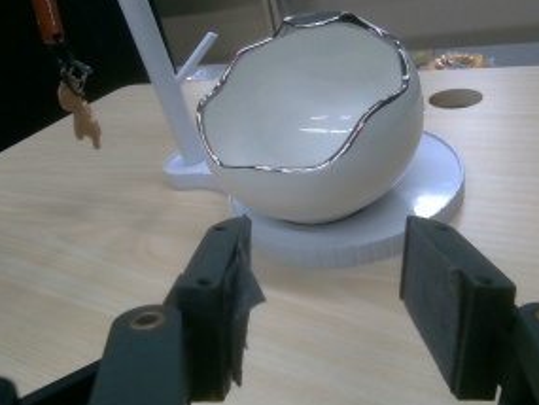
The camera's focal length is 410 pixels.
If I pad the canvas so the keychain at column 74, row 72 ends up centred, which side needs the extra padding, left or right?
Left
Does the keychain lie within pixel columns 0 to width / 2?
Yes
